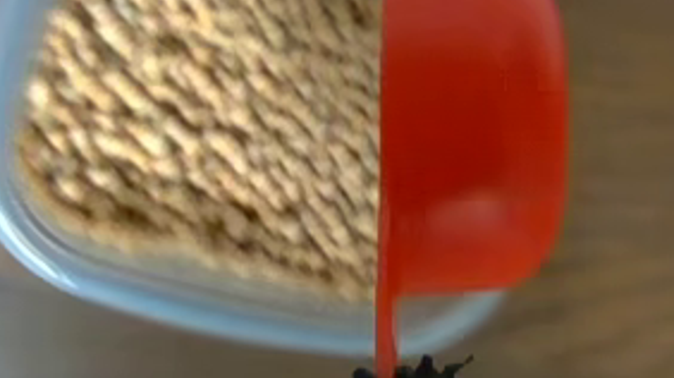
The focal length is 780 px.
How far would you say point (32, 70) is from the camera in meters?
0.193

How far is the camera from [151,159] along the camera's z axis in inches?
8.54

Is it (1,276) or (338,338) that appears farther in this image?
(1,276)

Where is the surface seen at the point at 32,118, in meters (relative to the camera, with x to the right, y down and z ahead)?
(-0.075, -0.018, 0.195)

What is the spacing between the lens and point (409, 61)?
0.115 metres

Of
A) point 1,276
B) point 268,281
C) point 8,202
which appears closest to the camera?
point 8,202

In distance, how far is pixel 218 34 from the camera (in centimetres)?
22.2

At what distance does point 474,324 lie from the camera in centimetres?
33.1

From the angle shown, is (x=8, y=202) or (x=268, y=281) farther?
(x=268, y=281)

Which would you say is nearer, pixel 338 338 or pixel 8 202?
pixel 8 202

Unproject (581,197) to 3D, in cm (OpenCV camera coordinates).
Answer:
(10.9, 0.4, 34.1)

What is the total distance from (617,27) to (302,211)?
0.600 ft

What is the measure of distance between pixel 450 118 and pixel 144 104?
122 millimetres

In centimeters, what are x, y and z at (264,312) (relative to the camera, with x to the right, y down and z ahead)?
(-2.0, 3.5, 22.4)

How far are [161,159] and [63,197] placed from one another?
0.029m

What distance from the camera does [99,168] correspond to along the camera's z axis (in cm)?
20.8

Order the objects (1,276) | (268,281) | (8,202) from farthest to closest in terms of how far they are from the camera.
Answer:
(1,276) > (268,281) > (8,202)

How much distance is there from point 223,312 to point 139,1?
8.7 centimetres

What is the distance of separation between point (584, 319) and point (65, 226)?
0.244 meters

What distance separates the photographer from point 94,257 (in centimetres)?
20.1

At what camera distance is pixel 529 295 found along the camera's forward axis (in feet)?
1.112

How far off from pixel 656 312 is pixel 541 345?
69mm

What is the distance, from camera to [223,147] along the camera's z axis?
0.745 feet
